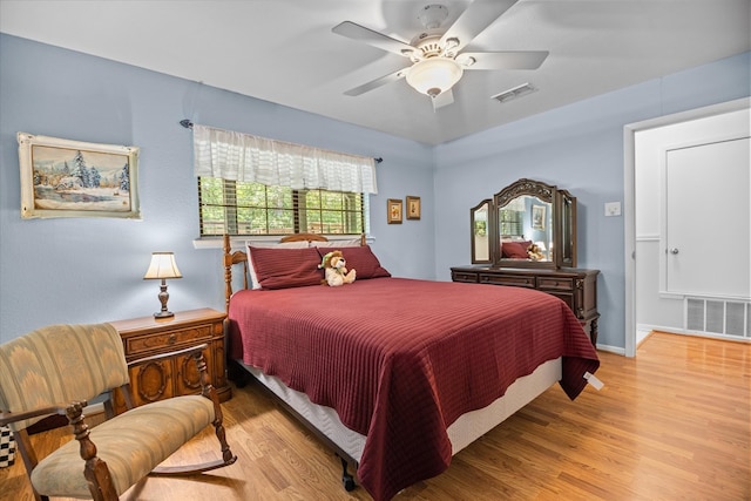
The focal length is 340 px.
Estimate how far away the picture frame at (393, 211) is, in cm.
442.6
